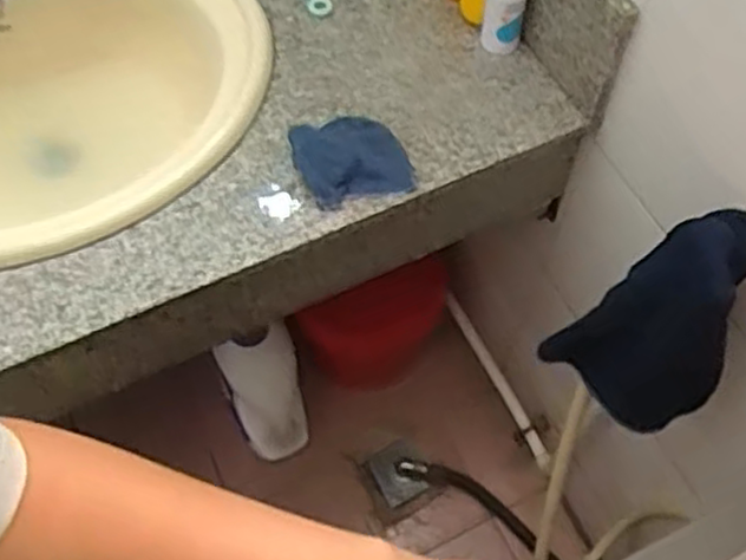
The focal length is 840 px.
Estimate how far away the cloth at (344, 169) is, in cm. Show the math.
Opposite edges: (297, 172), (404, 148)
True span ~ 11.3 cm
Apparent span = sqrt((404 - 297)**2 + (172 - 148)**2) = 110 px
Depth = focal length * true span / apparent span = 840 * 11.3 / 110 = 86.3 cm
